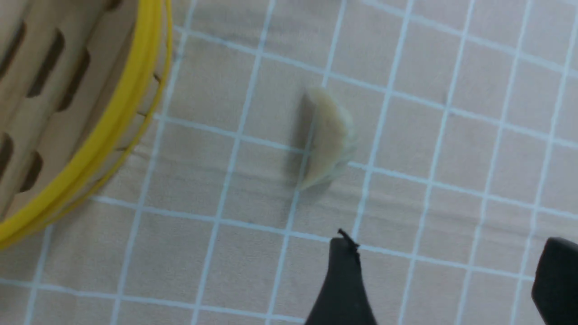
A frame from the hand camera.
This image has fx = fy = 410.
<question>What's the camera depth reading for the cream dumpling seen at <327, 137>? Round it.</question>
<answer>The z-distance from the camera to the cream dumpling seen at <327, 137> is 10 inches.</answer>
<question>Out of the spot at <500, 311> and the spot at <54, 223>, which one is the farther away?</question>
<answer>Ranking the spot at <500, 311> and the spot at <54, 223> by depth, the farther comes out as the spot at <500, 311>.</answer>
<question>distance camera the spot at <262, 194>
Round it.</question>
<answer>Looking through the camera, the spot at <262, 194> is about 9 inches away.</answer>
<question>Compare the depth of the spot at <393, 64> and the spot at <107, 53>; which is closer to the camera?</question>
<answer>Between the spot at <107, 53> and the spot at <393, 64>, the nearer to the camera turns out to be the spot at <107, 53>.</answer>
<question>How far from the camera would you say the spot at <146, 132> is? Round it.</question>
<answer>The camera sees the spot at <146, 132> at a depth of 9 inches.</answer>
